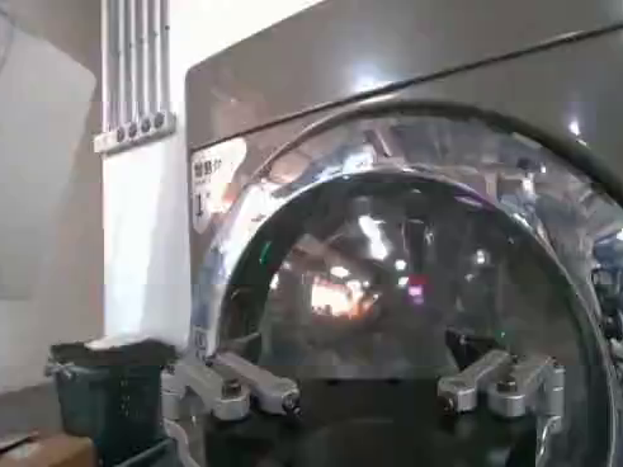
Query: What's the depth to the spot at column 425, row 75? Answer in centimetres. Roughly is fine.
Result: The depth is 46 cm.
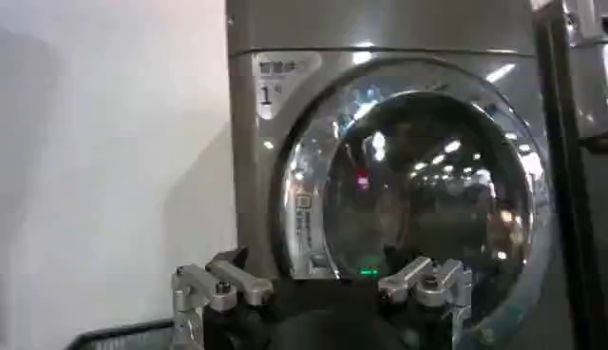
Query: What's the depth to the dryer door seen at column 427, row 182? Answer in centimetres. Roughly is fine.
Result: The depth is 62 cm.
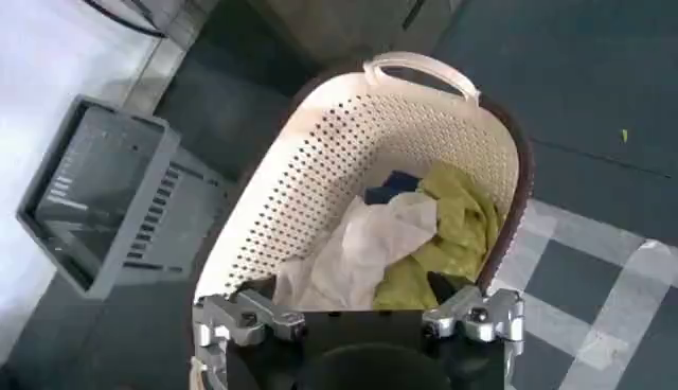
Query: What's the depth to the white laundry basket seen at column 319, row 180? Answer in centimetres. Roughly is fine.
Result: The depth is 51 cm.
